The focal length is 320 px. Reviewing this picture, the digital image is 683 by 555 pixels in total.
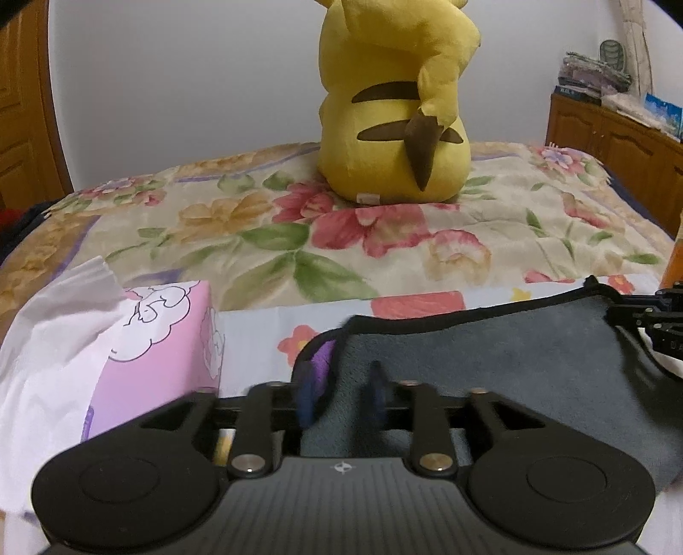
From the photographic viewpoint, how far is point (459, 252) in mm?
342

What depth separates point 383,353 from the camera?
194 millimetres

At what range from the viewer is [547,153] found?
2.265ft

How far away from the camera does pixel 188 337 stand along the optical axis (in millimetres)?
141

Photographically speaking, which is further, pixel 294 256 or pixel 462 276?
pixel 294 256

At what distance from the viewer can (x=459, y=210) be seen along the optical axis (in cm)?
41.2

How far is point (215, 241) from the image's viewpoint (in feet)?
1.191

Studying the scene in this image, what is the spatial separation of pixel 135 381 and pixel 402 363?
0.147 m

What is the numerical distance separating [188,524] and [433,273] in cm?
30.5

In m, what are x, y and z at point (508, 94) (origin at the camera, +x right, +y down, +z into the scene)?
(0.842, -1.034, 1.230)

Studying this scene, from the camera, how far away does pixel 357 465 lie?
0.059 meters

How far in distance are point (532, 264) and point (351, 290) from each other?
21.9 centimetres

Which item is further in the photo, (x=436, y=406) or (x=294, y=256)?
(x=294, y=256)

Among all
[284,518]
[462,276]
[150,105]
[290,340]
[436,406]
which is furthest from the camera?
[150,105]

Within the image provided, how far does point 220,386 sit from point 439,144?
37.5 cm

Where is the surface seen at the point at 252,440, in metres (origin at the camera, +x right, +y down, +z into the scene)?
(-0.022, 0.034, 0.067)

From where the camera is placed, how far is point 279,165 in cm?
55.3

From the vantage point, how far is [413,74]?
1.077 ft

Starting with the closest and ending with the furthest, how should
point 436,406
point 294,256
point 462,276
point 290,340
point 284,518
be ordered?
point 284,518, point 436,406, point 290,340, point 462,276, point 294,256

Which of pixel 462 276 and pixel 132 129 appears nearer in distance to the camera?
pixel 462 276

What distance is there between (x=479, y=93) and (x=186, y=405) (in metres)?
1.697

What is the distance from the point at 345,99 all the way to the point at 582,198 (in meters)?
0.544

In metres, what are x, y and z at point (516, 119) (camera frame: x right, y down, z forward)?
(0.921, -0.943, 1.328)
